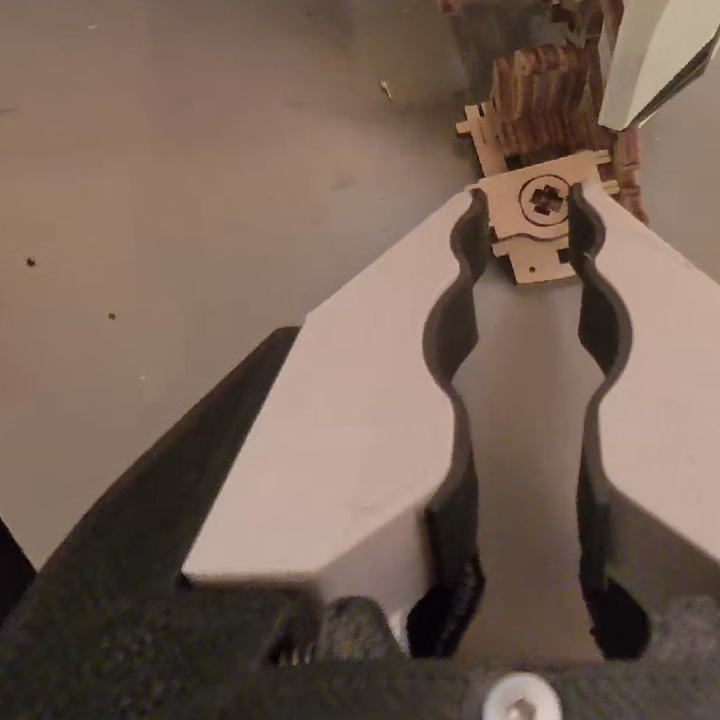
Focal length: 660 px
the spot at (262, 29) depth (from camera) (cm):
17.5
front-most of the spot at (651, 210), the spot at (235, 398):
spot at (235, 398)
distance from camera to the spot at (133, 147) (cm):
16.9
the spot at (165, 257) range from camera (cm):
16.4
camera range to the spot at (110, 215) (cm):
16.6
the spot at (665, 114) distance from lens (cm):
16.6
